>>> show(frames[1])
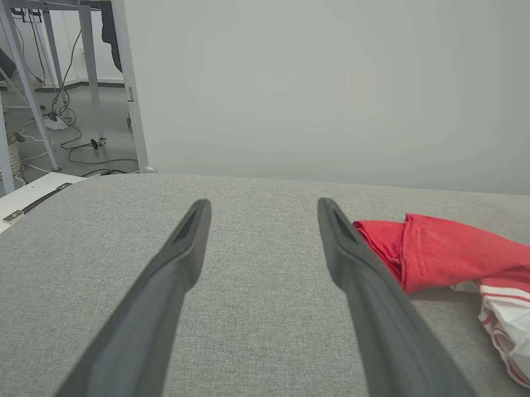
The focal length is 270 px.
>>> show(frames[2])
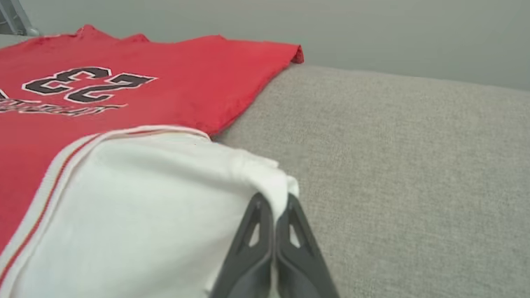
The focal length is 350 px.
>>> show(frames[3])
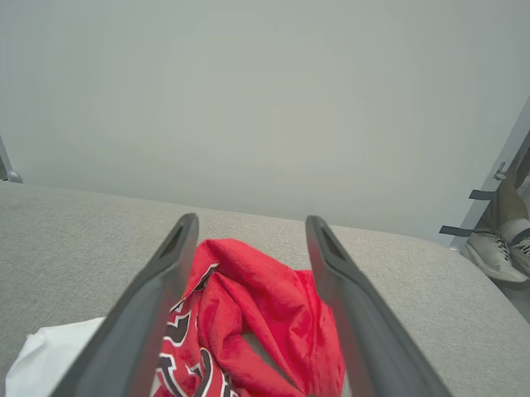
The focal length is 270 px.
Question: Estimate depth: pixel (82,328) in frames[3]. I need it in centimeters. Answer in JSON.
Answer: {"value_cm": 21.9}

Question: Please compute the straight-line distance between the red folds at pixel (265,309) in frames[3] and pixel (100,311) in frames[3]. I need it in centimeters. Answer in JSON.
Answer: {"value_cm": 15.3}

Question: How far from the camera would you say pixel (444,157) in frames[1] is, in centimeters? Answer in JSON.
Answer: {"value_cm": 65.9}

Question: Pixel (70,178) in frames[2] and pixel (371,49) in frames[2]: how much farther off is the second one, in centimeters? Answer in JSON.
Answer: {"value_cm": 39.9}

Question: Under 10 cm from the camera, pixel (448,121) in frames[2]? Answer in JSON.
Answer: {"value": false}

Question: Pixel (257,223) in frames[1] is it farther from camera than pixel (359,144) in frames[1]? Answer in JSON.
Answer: {"value": false}

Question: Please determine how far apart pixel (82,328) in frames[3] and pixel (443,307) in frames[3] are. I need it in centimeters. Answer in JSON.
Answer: {"value_cm": 36.7}

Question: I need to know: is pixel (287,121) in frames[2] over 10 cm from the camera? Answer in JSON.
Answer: {"value": true}

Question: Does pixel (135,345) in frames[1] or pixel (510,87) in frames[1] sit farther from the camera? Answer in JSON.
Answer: {"value": "pixel (510,87) in frames[1]"}

